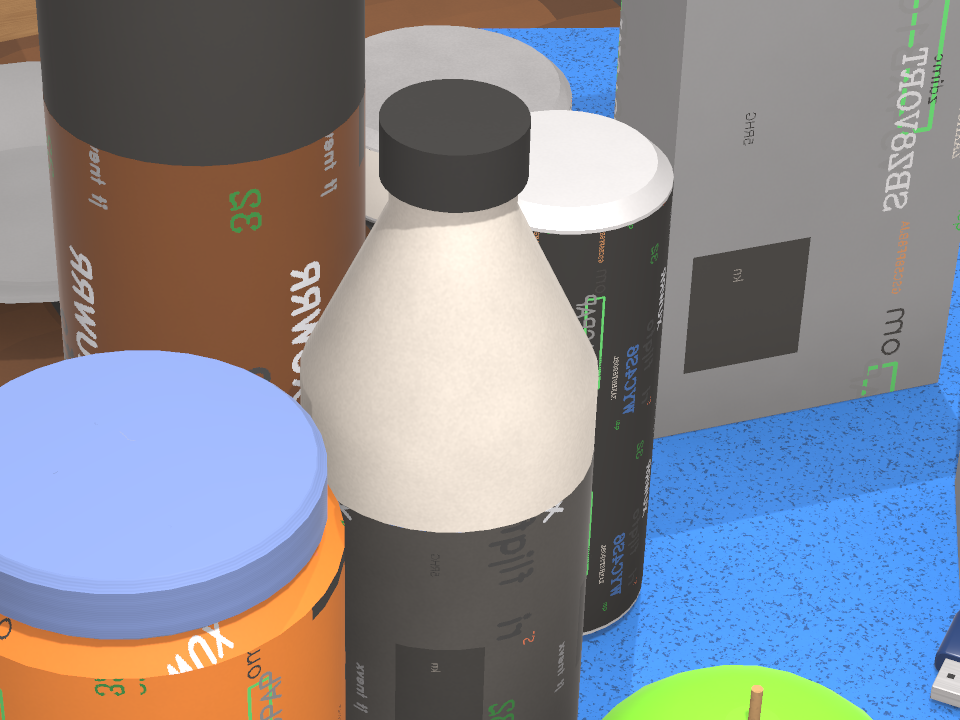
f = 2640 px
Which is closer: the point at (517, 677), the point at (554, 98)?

point at (517, 677)

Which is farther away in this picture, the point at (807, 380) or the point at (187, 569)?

point at (807, 380)

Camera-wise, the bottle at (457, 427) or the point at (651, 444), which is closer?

bottle at (457, 427)

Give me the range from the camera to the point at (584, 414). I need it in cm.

54.5

